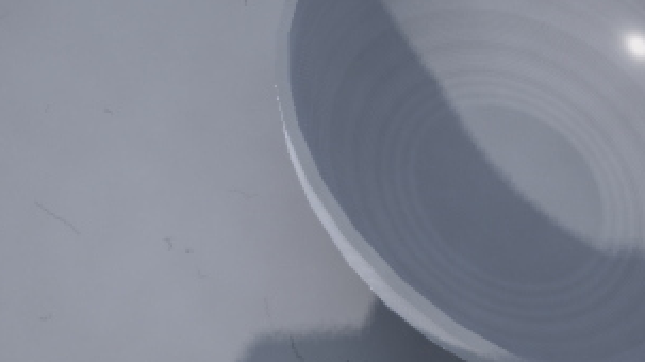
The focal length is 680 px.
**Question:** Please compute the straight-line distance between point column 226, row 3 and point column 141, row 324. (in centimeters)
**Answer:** Roughly 11.9cm.

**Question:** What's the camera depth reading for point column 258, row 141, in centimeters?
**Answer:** 20.7cm.

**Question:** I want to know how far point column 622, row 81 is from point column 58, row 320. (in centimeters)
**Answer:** About 19.7cm.

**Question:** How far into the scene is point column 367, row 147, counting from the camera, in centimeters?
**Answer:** It's roughly 20.1cm from the lens.

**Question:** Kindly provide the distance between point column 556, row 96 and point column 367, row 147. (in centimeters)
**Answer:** About 7.8cm.

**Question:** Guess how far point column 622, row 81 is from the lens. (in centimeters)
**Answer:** 22.4cm.

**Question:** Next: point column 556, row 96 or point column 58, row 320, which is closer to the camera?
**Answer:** It looks like point column 58, row 320 is nearer.

